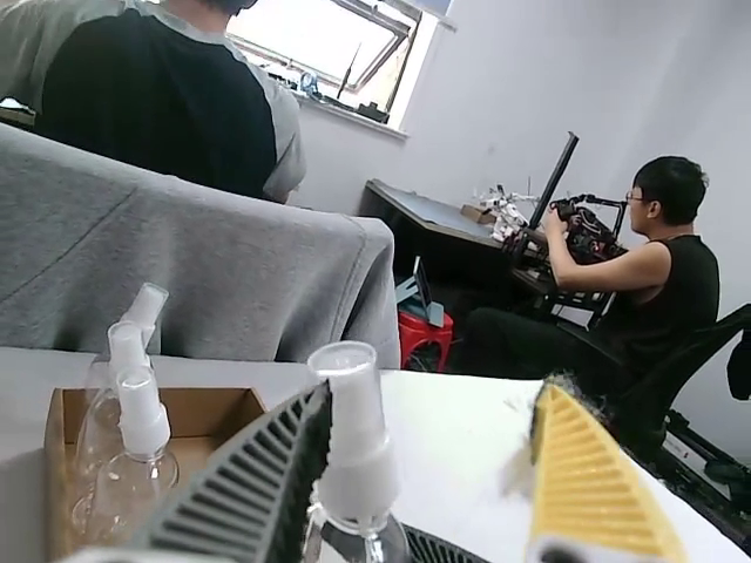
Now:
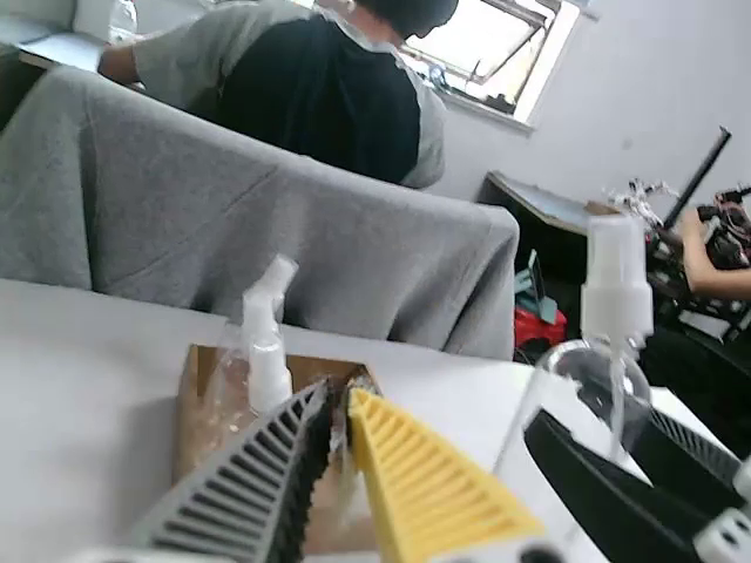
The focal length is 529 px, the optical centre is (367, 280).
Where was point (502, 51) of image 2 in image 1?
[371, 60]
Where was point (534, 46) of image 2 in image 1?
[400, 55]
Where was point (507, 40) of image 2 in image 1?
[375, 49]
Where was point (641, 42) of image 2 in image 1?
[495, 55]
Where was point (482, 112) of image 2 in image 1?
[356, 120]
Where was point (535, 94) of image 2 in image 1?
[405, 102]
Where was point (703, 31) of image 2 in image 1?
[548, 43]
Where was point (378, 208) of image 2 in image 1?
[253, 227]
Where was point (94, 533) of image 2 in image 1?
out of view
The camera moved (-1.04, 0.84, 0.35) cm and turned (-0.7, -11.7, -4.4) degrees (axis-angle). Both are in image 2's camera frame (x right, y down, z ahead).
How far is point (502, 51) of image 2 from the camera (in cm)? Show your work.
In image 1: (371, 60)
Lens distortion: small
With the camera's turn undone = (371, 60) rotated by (0.7, 11.7, 4.4) degrees = (499, 52)
Disparity in x = 499 - 502 = -3 px, too small to triangulate
Depth ≈ 236.7 cm
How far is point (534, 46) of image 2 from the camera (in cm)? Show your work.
In image 1: (400, 55)
Lens distortion: small
With the camera's turn undone = (400, 55) rotated by (0.7, 11.7, 4.4) degrees = (530, 46)
Disparity in x = 530 - 534 = -4 px, too small to triangulate
Depth ≈ 236.9 cm
